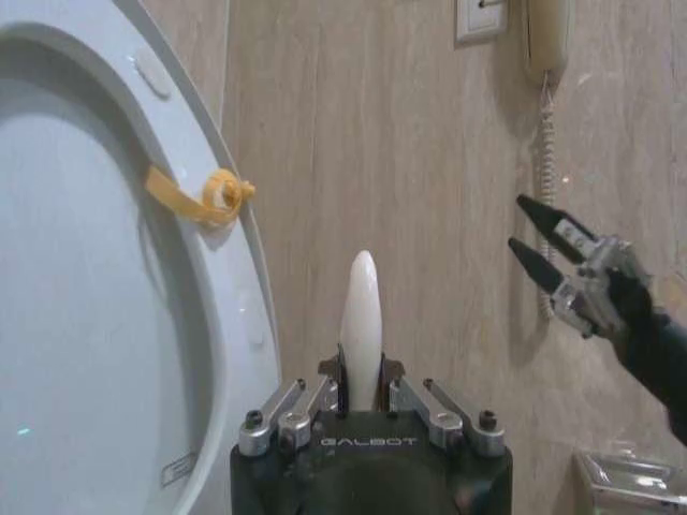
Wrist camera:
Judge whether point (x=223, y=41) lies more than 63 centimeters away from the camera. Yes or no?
Yes.
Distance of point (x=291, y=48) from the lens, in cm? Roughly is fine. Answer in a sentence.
In this image, the depth of point (x=291, y=48) is roughly 77 centimeters.
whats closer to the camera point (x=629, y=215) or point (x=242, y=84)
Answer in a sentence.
Between point (x=629, y=215) and point (x=242, y=84), the one closer to the camera is point (x=629, y=215).
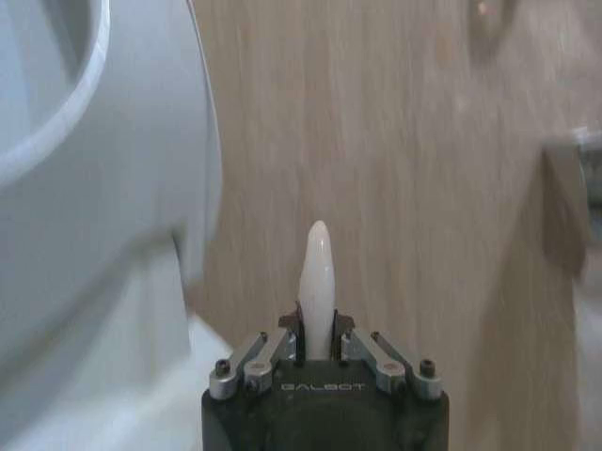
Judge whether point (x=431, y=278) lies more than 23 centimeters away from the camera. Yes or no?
Yes.
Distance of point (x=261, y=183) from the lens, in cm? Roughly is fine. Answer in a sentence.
In this image, the depth of point (x=261, y=183) is roughly 50 centimeters.
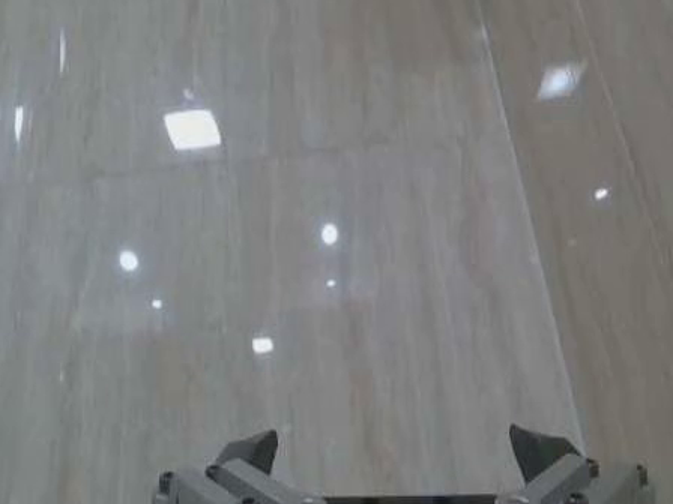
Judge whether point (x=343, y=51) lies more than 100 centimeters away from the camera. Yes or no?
No.
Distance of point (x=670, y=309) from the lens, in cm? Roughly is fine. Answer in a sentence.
In this image, the depth of point (x=670, y=309) is roughly 44 centimeters.
